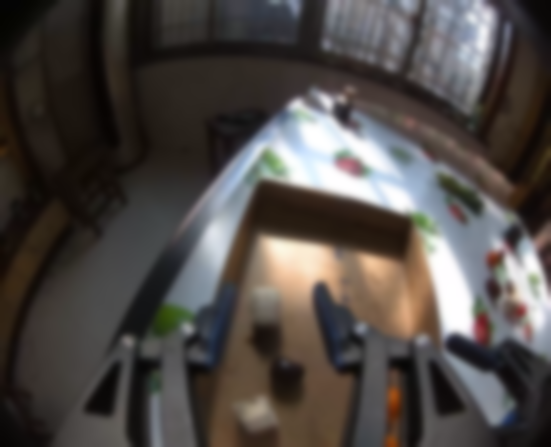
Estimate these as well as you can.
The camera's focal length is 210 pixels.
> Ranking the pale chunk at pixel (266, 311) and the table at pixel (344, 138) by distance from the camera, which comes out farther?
The table
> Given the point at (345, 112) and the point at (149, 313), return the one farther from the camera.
The point at (345, 112)
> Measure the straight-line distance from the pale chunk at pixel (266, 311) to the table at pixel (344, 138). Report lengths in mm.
424 mm
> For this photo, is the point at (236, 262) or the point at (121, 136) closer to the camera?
The point at (236, 262)
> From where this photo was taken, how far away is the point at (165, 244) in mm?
1053 mm
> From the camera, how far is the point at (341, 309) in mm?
91 mm
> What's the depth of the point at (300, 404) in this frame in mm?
129 mm
